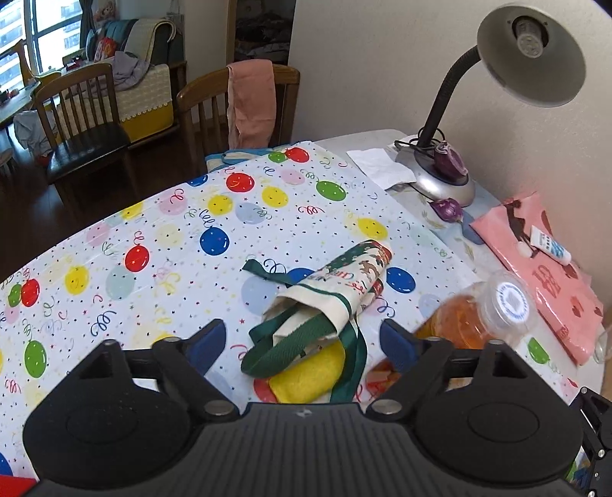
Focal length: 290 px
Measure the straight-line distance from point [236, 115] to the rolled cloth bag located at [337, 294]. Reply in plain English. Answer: About 78.5 centimeters apart.
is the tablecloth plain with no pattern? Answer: No, it has a balloon print.
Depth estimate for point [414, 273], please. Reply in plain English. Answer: Close to 36.5 centimeters.
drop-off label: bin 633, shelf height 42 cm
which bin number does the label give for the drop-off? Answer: The label gives bin 633.
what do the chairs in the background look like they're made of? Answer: They look like they're made of dark wood.
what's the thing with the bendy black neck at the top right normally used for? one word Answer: Lighting
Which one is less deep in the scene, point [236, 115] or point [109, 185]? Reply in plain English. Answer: It looks like point [236, 115] is nearer.
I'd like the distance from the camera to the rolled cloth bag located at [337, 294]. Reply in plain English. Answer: About 23.5 centimeters.
